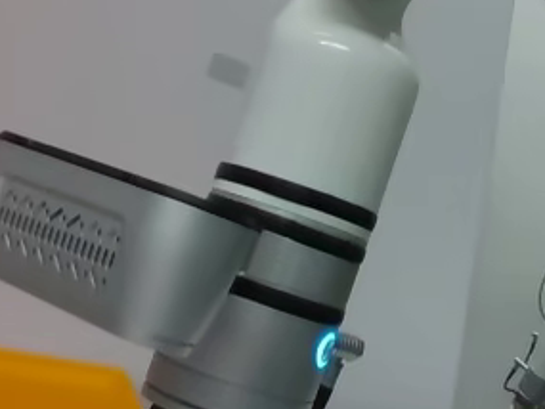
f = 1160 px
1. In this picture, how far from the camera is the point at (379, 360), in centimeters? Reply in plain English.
The point at (379, 360) is at a depth of 88.9 cm.
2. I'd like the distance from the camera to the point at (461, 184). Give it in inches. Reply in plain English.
The point at (461, 184) has a depth from the camera of 34.1 in.
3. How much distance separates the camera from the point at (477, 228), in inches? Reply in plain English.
The camera is separated from the point at (477, 228) by 34.3 in.
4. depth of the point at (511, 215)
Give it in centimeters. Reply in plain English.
From the lens, the point at (511, 215) is about 270.2 cm away.
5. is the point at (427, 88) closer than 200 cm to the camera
yes
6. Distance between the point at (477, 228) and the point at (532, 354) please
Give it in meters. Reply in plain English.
distance from the point at (477, 228) to the point at (532, 354) is roughly 1.274 m
